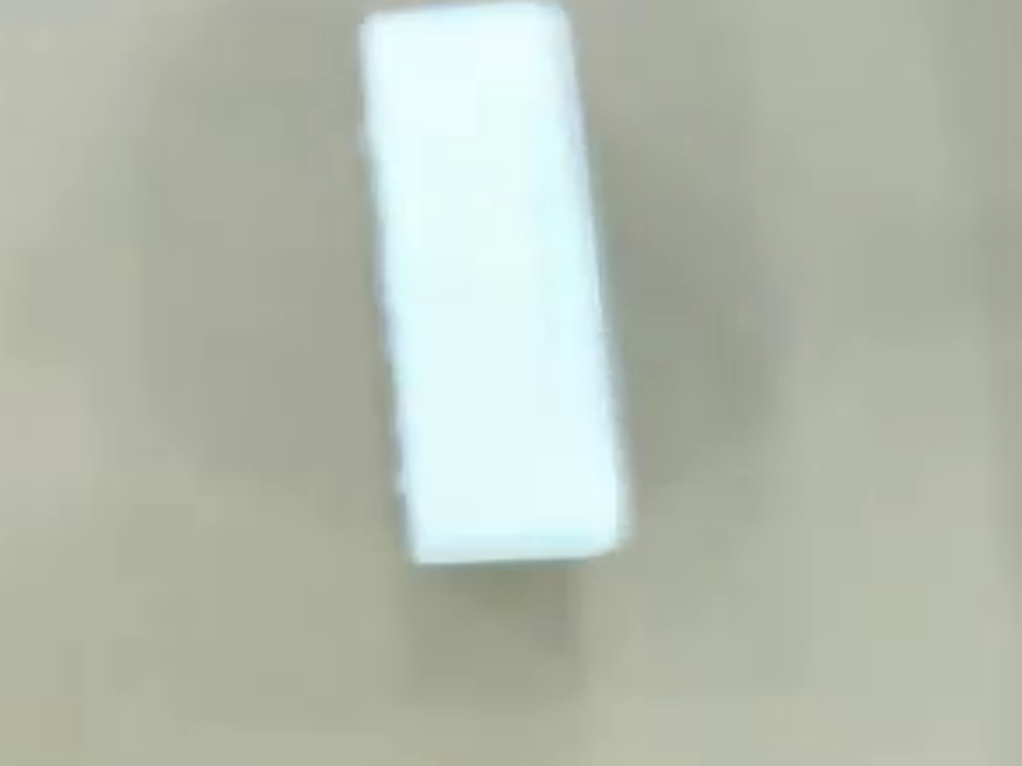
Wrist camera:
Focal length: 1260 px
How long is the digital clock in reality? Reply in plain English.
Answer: The longest visible dimension of the digital clock is 13.4cm.
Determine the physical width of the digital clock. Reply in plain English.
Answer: The width of the digital clock is 5.2cm.
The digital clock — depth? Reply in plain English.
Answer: From where the picture was taken, the digital clock is about 28.5cm away.
